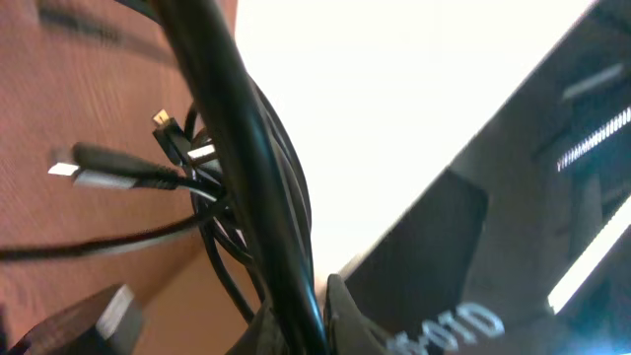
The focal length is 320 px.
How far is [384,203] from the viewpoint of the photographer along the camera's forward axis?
1.842 ft

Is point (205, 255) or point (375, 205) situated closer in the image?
point (375, 205)

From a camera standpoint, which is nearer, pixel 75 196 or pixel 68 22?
pixel 68 22

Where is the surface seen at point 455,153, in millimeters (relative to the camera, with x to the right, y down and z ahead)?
(191, -34, 441)

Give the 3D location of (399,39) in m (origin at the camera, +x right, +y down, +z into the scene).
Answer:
(0.102, -0.169, 0.389)

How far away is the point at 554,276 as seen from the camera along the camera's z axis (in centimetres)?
64.2

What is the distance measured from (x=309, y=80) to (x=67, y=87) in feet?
0.99

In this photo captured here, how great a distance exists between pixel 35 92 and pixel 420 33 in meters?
0.41

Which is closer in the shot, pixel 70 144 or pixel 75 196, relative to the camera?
pixel 70 144

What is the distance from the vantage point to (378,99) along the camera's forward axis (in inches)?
17.72

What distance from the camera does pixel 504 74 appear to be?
0.35m

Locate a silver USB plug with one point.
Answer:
(67, 170)

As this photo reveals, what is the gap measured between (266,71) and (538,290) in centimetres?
68.2

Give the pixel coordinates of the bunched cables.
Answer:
(250, 177)

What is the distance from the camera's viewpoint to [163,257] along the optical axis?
2.556 ft

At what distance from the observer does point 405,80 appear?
0.41 meters

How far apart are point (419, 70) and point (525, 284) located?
529 mm

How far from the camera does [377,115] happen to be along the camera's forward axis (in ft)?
1.53

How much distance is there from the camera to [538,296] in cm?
64.7
